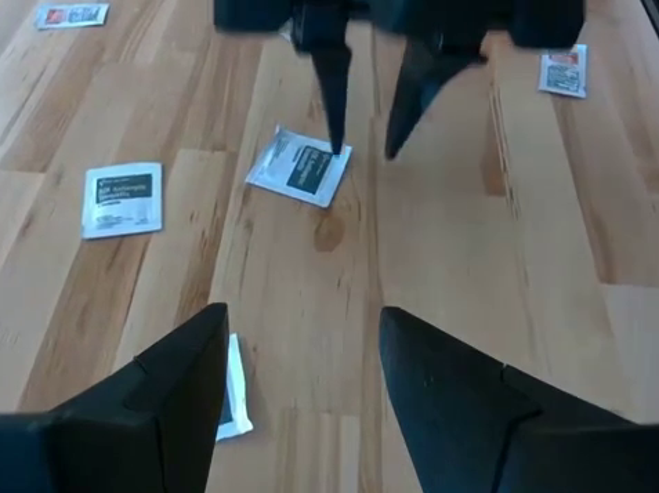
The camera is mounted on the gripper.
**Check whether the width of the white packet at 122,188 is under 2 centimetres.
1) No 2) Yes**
1

